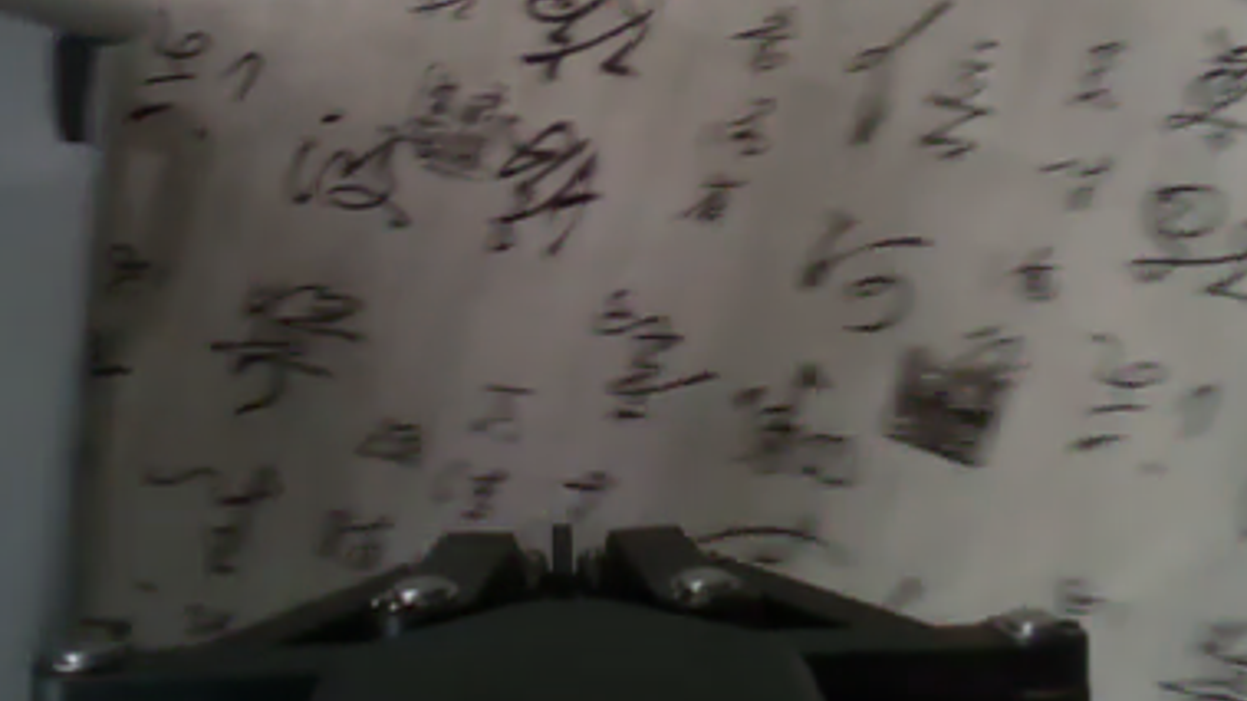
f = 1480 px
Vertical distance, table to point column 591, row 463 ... 0.0cm
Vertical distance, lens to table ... 45.5cm
